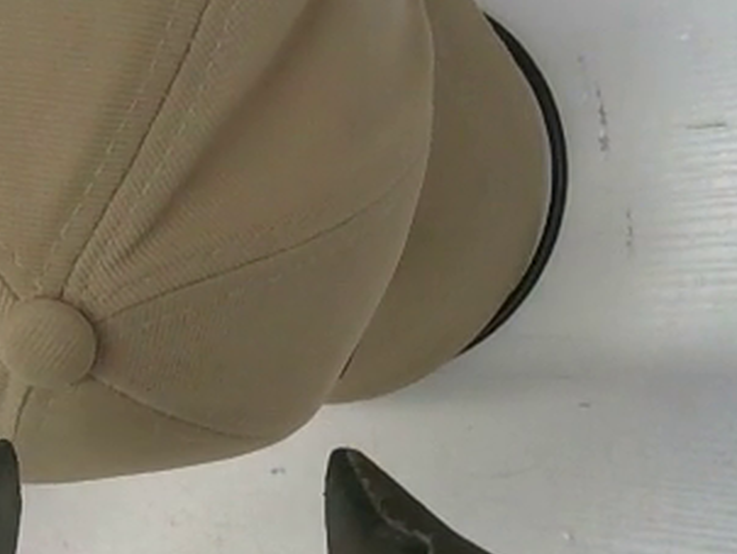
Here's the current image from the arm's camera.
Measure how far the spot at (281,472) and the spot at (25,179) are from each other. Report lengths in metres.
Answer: The distance is about 0.27 metres.
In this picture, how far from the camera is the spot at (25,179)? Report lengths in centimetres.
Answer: Roughly 15 centimetres from the viewpoint.
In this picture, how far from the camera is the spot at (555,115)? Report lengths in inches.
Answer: I'd say 14 inches.
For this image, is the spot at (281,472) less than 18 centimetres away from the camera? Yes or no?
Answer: No
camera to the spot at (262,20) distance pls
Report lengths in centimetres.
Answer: 16 centimetres.
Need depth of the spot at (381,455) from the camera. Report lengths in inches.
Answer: Close to 15 inches.
